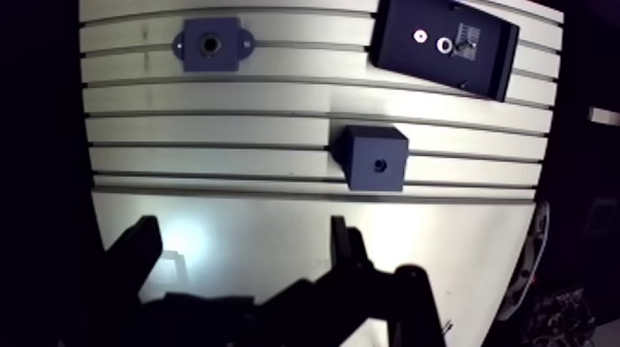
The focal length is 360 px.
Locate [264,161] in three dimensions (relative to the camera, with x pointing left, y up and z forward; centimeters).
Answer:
(6.3, 3.3, 52.8)

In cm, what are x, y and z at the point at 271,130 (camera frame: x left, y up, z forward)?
(5.0, 7.6, 51.0)

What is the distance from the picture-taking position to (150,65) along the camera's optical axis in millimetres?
467

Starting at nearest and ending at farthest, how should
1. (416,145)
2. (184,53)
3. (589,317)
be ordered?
1. (184,53)
2. (416,145)
3. (589,317)

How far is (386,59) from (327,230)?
277mm

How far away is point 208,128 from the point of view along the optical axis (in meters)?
0.507

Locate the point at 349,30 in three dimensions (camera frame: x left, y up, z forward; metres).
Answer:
(-0.060, 0.212, 0.459)

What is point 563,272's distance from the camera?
184.1cm

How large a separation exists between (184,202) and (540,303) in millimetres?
2244

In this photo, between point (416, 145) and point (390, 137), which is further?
point (416, 145)

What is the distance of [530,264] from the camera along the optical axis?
59.0 cm

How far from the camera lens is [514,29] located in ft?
1.399

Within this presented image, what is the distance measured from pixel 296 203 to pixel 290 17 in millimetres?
276

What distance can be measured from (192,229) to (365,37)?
400 millimetres

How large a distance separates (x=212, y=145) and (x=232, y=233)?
0.476ft

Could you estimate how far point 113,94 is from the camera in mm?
480

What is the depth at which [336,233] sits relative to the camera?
5.83 inches

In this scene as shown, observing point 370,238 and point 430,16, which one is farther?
point 370,238

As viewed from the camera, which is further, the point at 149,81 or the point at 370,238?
the point at 370,238

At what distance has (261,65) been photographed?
47.5 centimetres

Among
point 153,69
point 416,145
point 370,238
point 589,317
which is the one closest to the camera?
point 153,69

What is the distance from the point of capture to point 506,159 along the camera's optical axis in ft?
1.769

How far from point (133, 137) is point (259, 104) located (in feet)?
0.689
